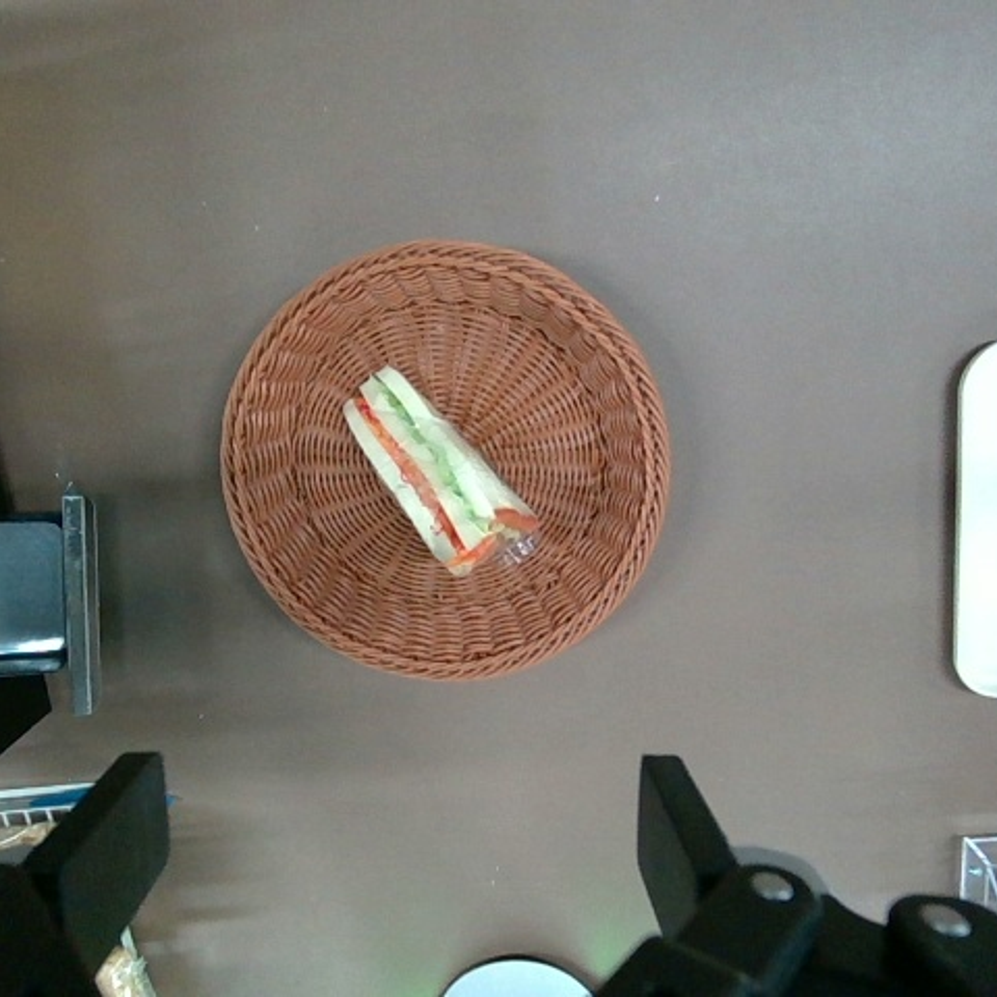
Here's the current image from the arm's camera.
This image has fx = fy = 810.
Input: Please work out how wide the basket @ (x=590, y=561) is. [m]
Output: Around 0.289 m, I'd say.
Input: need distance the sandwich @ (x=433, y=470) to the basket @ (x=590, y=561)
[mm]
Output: That's roughly 144 mm.
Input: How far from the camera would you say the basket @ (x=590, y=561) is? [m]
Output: 0.560 m from the camera.
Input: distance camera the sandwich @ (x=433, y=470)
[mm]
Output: Somewhere near 483 mm.
